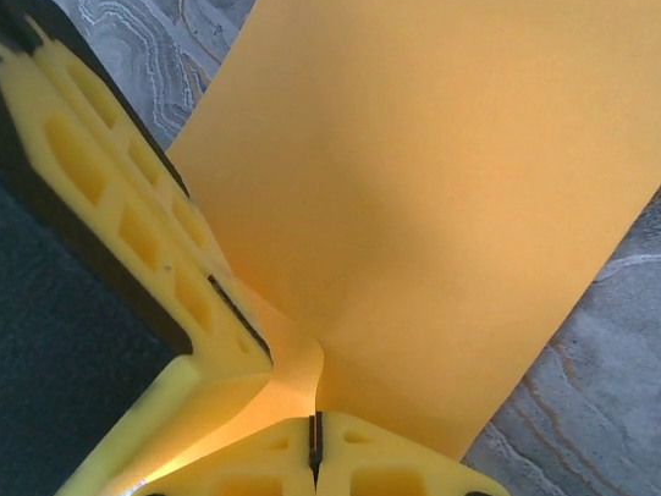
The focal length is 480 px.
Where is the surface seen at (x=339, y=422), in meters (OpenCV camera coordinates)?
(0.002, 0.031, 0.085)

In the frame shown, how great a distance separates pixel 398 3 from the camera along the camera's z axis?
102 mm

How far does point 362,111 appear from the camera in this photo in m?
0.10

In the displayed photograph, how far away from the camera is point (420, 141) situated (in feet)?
0.32

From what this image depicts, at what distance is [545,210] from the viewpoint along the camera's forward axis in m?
0.09

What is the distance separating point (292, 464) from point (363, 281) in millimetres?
40

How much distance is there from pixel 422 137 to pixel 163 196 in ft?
0.17

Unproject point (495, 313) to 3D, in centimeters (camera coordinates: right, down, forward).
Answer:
(3.1, 1.2, 8.9)

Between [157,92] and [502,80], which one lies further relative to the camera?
[157,92]

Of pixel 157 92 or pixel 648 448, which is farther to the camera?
pixel 157 92

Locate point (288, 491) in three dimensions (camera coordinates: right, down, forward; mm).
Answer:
(-6, 33, 63)

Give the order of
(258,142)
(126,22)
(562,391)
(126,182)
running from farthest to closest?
(126,22) → (258,142) → (562,391) → (126,182)

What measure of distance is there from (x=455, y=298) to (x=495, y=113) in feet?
0.12

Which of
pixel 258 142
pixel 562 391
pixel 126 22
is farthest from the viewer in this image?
pixel 126 22

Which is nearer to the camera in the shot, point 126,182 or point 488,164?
point 126,182

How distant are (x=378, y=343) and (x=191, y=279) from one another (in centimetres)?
4.4

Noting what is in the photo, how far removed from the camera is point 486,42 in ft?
0.31

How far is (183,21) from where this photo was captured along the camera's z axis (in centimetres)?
12.4

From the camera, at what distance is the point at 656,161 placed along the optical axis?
0.278ft

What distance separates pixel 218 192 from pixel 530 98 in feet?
0.23

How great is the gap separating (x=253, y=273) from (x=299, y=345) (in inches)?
0.77

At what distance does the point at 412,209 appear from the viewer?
9.7cm

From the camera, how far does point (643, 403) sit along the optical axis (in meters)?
0.08
